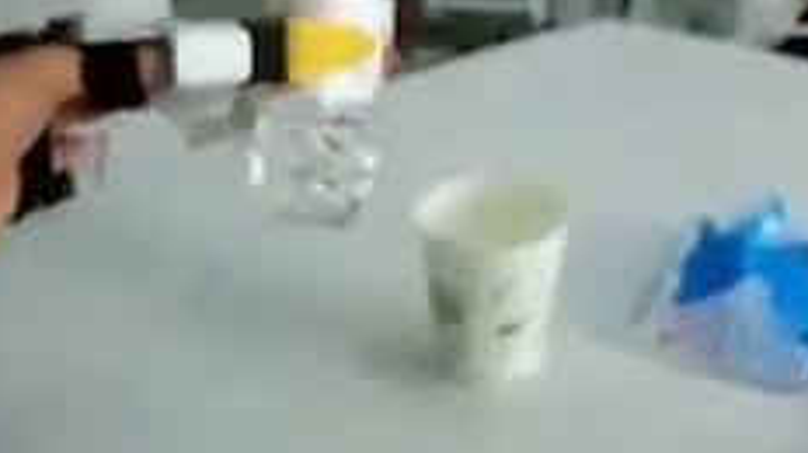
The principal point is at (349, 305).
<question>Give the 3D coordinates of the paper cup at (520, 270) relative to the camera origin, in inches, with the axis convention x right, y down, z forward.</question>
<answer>[2.7, -0.2, 12.1]</answer>
